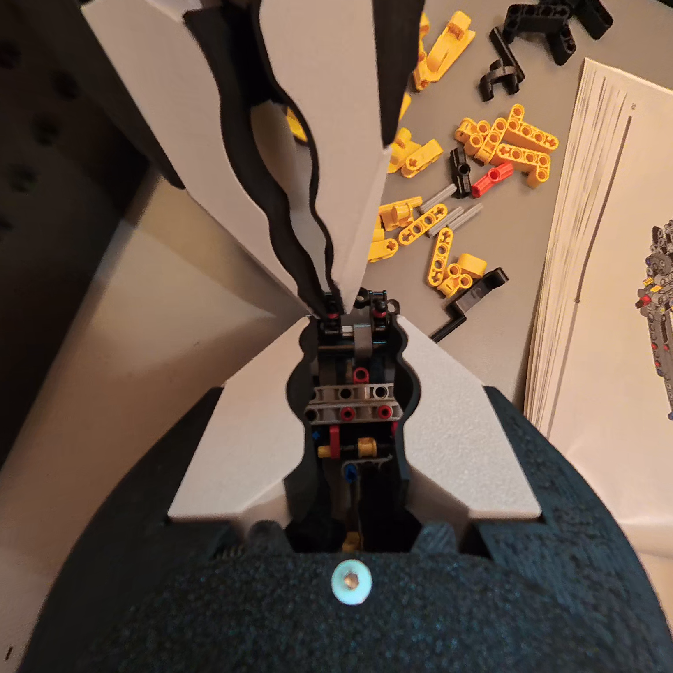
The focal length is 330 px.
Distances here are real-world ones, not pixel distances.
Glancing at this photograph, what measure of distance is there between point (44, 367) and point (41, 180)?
0.077m

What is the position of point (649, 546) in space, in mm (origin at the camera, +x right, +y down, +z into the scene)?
(162, 109, 154)

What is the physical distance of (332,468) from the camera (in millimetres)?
162

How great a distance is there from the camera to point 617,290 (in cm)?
18.1

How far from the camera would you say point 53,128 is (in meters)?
0.147

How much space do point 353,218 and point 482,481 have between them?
0.266ft

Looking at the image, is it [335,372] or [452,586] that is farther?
[335,372]

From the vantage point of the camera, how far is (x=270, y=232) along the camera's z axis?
0.111 metres

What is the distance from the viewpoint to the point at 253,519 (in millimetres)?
63

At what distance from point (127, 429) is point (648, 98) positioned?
34.1cm

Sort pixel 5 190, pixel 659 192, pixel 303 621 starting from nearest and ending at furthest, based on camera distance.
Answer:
pixel 303 621
pixel 5 190
pixel 659 192

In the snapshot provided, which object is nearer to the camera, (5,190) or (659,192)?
(5,190)

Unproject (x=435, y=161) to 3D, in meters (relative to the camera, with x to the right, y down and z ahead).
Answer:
(0.055, -0.094, 0.181)

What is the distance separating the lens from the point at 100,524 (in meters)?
0.062

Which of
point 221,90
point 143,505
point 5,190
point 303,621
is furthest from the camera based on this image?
point 5,190

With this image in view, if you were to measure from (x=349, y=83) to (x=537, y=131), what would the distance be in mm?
152

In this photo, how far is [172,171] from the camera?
0.337 feet

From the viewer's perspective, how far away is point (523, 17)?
0.588 ft

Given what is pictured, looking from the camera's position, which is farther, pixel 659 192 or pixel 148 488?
pixel 659 192

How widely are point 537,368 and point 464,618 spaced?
0.521ft

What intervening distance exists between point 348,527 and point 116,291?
0.158 metres

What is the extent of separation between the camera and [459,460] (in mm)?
70

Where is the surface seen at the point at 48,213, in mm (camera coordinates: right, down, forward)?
(-116, -48, 146)
